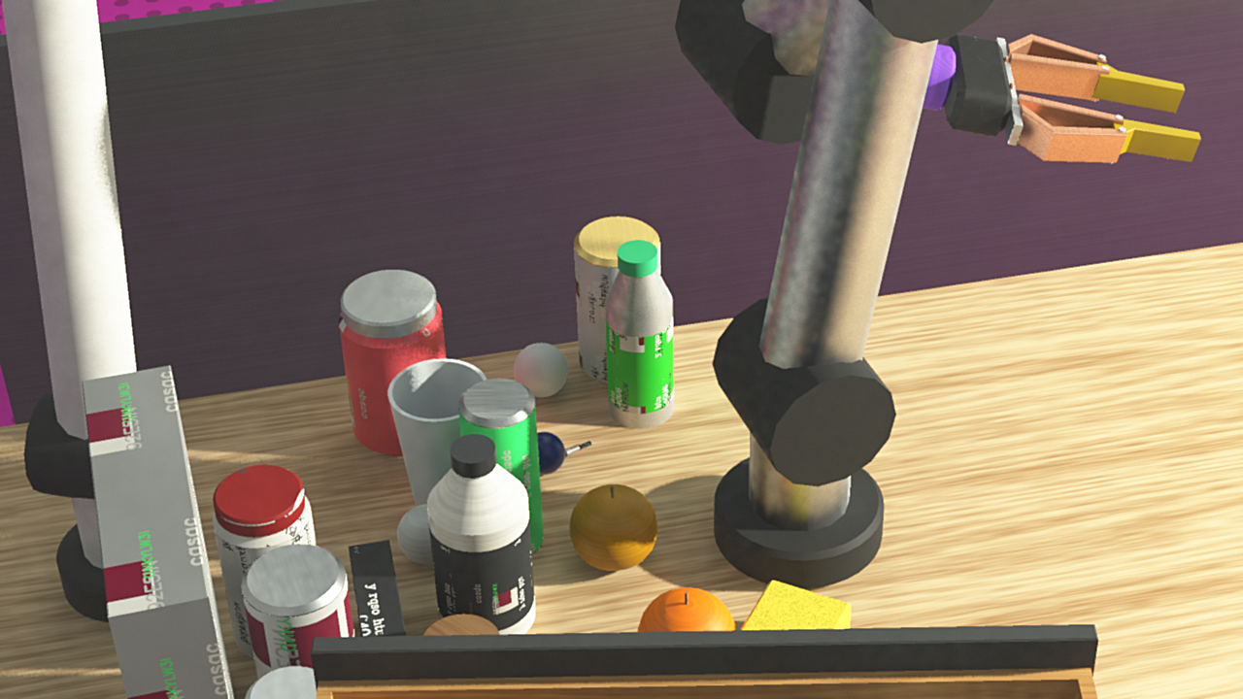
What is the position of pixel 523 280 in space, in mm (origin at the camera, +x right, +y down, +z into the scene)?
(-91, -64, 2005)

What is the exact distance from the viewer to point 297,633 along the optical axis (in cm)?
135.7

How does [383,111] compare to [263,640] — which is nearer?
[263,640]

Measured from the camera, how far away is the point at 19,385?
6.423 feet

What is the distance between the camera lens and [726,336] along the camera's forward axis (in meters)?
1.494

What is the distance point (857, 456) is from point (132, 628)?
537mm

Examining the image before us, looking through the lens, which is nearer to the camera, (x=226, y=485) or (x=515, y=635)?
(x=515, y=635)

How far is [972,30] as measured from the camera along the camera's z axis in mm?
1945

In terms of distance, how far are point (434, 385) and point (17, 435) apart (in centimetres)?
35.0

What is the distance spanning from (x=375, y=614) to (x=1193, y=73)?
102.2cm

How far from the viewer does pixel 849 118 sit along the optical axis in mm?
1333

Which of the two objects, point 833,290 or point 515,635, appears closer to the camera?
point 515,635

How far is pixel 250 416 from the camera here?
1.693 m

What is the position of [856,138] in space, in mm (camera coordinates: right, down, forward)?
(146, -131, 1337)

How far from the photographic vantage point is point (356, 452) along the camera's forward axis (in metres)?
1.654

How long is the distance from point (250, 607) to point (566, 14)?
690 mm

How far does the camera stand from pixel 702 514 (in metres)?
1.589
